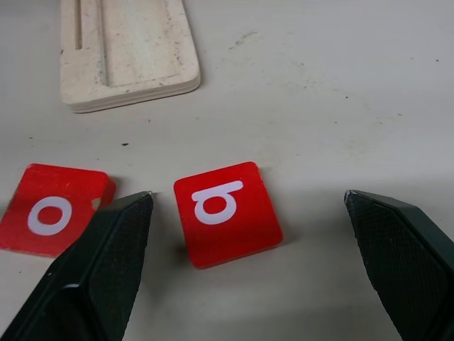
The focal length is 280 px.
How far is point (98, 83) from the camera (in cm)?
12.3
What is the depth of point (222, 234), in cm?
9.1
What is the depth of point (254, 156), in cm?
11.1
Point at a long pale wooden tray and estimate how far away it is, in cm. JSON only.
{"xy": [128, 50], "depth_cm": 13.6}
